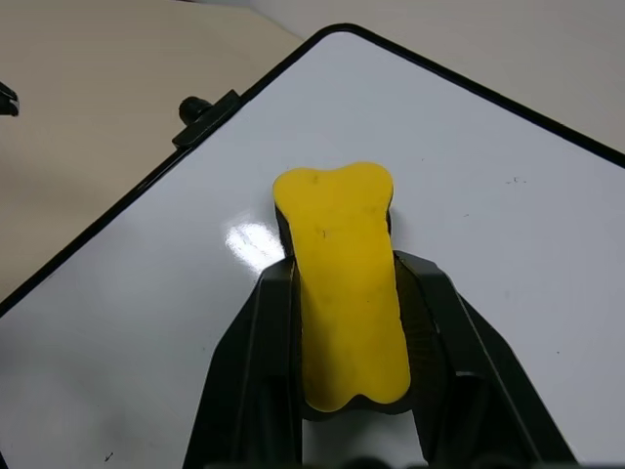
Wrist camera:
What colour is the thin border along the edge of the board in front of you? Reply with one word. Black
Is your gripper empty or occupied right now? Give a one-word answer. Occupied
Distance between the eraser at pixel (341,283) and the surface at (431,182) please Approx. 5.0 cm
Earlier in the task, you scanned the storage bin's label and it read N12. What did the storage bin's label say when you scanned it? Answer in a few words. It read N12.
From where this photo was taken, how far away is the eraser at pixel (341,283)? Approx. 9.7 cm
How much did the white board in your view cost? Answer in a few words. Can't tell from the photo.
Quick one: depth of the surface at (49,266)? Approx. 12.1 cm
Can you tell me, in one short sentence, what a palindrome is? A palindrome is a word or phrase that reads the same forwards and backwards.
